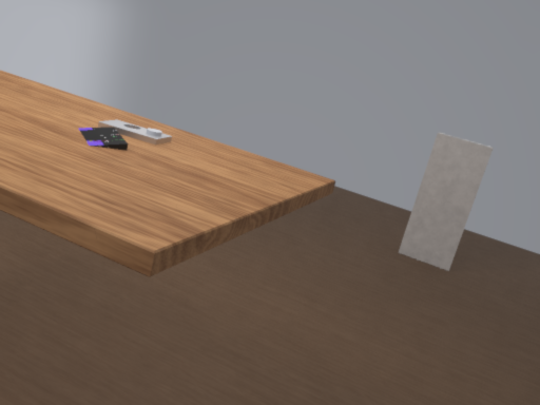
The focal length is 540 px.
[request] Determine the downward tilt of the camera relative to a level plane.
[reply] 15 degrees
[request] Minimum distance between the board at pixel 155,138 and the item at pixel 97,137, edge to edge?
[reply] 1.1 cm
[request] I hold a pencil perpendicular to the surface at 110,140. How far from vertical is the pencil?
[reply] 11 degrees
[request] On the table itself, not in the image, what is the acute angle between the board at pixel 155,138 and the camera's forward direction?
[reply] 78 degrees
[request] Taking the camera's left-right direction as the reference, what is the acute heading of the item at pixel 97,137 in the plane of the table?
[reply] 63 degrees
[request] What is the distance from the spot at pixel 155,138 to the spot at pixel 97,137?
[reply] 11.5 cm
